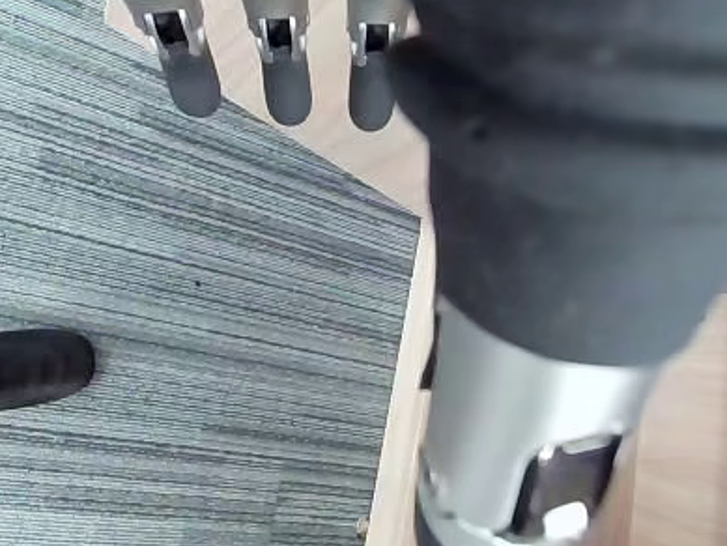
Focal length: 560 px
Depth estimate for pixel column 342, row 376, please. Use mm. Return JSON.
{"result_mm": 675}

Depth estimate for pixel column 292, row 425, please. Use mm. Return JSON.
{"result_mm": 643}

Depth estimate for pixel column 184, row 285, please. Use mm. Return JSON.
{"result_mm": 591}

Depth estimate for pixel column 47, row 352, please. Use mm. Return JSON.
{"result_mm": 499}

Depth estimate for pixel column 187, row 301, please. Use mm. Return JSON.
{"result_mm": 593}

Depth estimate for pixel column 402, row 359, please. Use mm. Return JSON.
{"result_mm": 703}

